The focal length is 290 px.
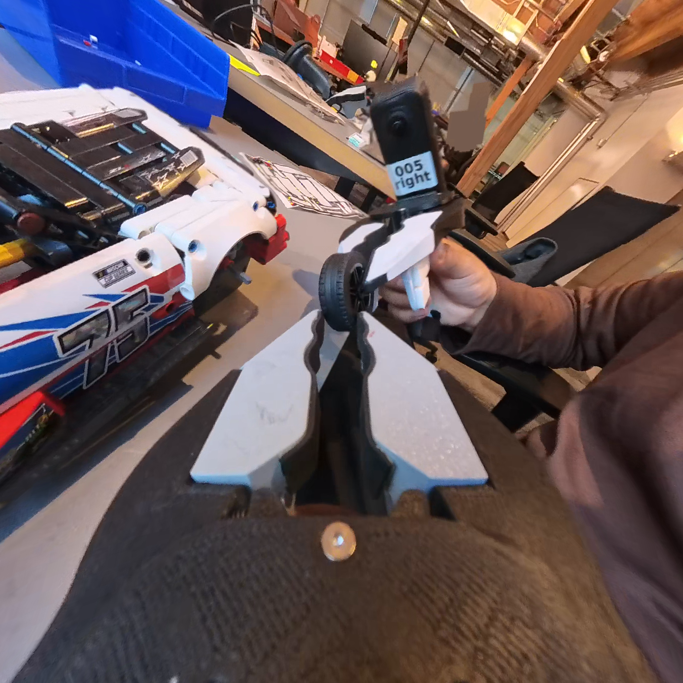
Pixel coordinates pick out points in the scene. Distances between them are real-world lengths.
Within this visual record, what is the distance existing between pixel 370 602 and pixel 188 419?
6.0cm

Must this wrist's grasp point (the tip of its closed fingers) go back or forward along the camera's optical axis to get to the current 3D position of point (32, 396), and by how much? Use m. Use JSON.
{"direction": "back", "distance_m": 0.061}

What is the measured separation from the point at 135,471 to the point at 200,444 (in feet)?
0.045

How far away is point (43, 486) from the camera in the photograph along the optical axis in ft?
0.369

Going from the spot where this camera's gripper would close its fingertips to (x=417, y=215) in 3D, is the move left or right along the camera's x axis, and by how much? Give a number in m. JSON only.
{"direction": "right", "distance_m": 0.060}

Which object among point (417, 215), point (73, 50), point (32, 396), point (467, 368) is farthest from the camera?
point (467, 368)

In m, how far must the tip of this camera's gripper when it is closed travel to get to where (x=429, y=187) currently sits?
0.179

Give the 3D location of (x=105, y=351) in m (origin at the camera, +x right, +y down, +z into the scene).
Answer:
(-0.090, 0.004, 0.109)

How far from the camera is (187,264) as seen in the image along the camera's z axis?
12.1 centimetres

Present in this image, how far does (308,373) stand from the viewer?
0.309 feet

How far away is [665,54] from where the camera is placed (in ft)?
12.498

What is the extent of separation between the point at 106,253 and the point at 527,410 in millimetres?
459

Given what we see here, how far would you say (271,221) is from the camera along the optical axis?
164mm

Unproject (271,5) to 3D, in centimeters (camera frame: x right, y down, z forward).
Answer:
(-70.2, -337.6, 287.9)

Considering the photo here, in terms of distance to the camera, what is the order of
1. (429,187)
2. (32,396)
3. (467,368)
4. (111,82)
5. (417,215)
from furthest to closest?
(467,368) > (111,82) > (429,187) > (417,215) > (32,396)

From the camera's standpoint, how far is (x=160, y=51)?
1.586 feet

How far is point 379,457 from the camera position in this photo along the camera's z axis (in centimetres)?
7.0

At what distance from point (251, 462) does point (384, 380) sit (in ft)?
0.148

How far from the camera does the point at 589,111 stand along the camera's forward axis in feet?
15.856

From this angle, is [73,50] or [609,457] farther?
[73,50]

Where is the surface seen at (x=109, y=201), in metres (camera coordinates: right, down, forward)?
(-0.091, -0.055, 0.112)

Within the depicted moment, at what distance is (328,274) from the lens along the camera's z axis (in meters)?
0.142

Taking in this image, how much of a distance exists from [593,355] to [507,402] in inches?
4.61

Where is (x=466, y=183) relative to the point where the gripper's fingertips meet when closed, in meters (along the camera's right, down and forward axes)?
(1.445, -1.803, 3.149)

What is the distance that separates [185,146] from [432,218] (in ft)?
0.510

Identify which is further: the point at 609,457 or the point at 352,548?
the point at 609,457
